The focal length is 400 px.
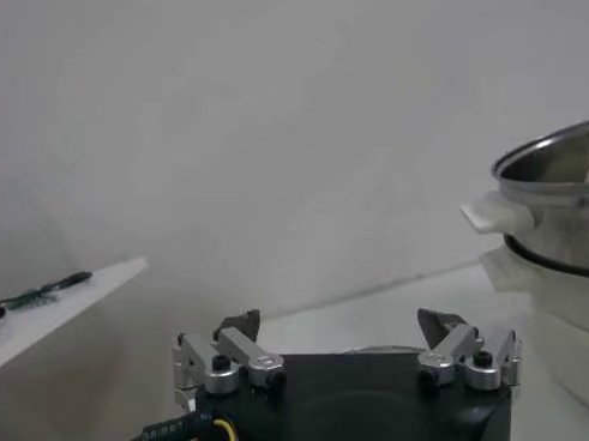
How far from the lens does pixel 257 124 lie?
0.71 meters

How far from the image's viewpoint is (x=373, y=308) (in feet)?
2.22

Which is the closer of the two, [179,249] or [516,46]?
[516,46]

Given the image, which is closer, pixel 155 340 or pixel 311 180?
pixel 311 180

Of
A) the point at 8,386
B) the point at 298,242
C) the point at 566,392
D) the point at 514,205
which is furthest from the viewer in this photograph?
the point at 8,386

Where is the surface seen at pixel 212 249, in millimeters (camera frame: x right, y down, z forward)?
(-159, 58, 786)

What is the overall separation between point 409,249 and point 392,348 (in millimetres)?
232

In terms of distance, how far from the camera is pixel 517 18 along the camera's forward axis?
1.964ft

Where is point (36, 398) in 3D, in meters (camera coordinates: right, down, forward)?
(-0.612, 0.423, 0.959)

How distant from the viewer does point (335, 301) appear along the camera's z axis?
767 millimetres

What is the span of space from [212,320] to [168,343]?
4.73 inches

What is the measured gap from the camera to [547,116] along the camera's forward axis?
2.049 ft

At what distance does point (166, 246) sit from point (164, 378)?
309mm

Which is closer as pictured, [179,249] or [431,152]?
[431,152]

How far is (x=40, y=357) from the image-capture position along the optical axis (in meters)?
0.93

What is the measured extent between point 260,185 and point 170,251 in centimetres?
23.2

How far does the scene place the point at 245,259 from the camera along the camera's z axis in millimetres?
779

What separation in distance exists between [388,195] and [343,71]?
0.744ft

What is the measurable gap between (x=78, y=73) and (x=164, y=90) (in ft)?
0.55

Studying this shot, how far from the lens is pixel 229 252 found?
2.564ft

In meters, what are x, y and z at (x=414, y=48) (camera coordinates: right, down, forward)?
(0.196, -0.280, 0.638)

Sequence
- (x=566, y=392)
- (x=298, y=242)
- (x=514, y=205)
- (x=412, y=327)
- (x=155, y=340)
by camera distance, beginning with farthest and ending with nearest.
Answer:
1. (x=155, y=340)
2. (x=298, y=242)
3. (x=412, y=327)
4. (x=566, y=392)
5. (x=514, y=205)

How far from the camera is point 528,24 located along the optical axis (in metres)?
0.60
